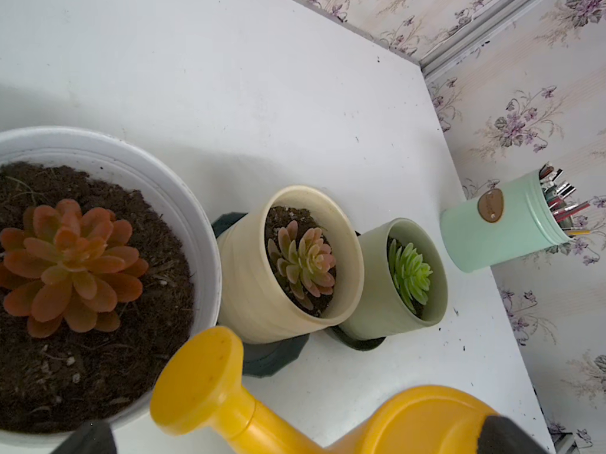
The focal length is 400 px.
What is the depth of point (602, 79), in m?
0.69
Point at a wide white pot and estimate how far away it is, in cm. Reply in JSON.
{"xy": [47, 136], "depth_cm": 18.7}
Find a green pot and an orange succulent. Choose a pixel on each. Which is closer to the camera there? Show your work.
Green pot: at (404, 272), depth ~ 38.2 cm
Orange succulent: at (69, 265), depth ~ 17.4 cm
Depths: 17.4 < 38.2
Closer: orange succulent
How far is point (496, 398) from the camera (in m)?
0.58
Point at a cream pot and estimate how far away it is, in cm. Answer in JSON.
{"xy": [251, 284], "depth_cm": 27.4}
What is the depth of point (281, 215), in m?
0.32
